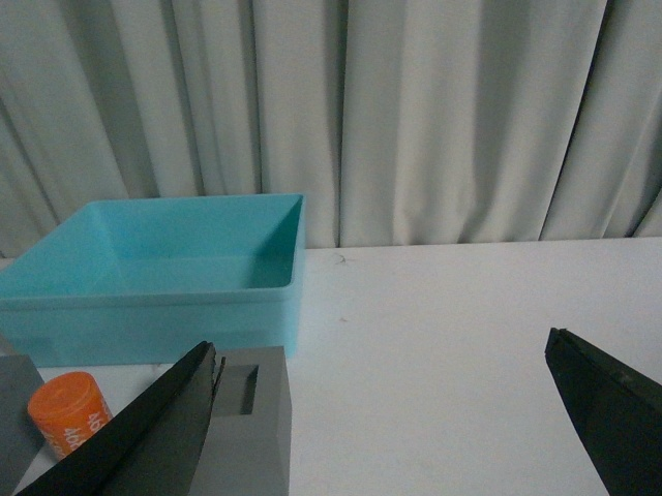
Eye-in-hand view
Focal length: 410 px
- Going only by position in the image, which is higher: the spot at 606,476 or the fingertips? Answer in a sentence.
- In the image, the fingertips appear higher than the spot at 606,476.
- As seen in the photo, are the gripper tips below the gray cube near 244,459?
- No.
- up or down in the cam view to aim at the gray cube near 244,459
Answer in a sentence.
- In my own camera frame, to point at the gray cube near 244,459 I have to go down.
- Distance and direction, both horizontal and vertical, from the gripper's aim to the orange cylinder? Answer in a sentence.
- You point straight at the orange cylinder after moving 8.1 inches to the left and 7.3 inches down.
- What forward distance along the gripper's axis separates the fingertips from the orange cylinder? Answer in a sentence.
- Projected onto the approach axis, the distance from the fingertips to the orange cylinder comes to 5.1 inches.
